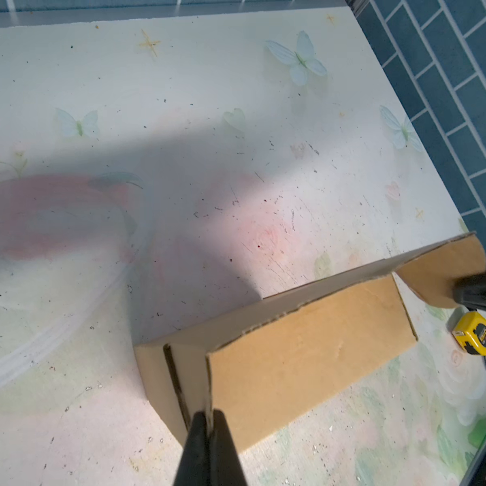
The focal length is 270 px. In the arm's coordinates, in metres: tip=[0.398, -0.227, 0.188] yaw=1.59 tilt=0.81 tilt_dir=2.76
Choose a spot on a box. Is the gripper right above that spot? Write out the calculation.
Box: pixel (280, 380)
Going straight down, the gripper lands at: (130, 375)
Error right in the image ≈ 0.052 m
Error up in the image ≈ 0.008 m
Image right, in the arm's axes = (cos(yaw), sin(yaw)) = (cos(1.59), sin(1.59)) = (-0.019, 1.000)
Image up, in the arm's axes = (-sin(yaw), cos(yaw)) = (-1.000, -0.019)
Move = error right * image right + error up * image up = 0.052 * (-0.019, 1.000) + 0.008 * (-1.000, -0.019) = (-0.009, 0.052) m
New position = tip + move = (0.398, -0.227) + (-0.009, 0.052) = (0.389, -0.175) m
Length of the move = sqrt((-0.009)^2 + 0.052^2) = 0.053 m
Lined up (within 0.02 m)? 0.053 >= 0.02, so no
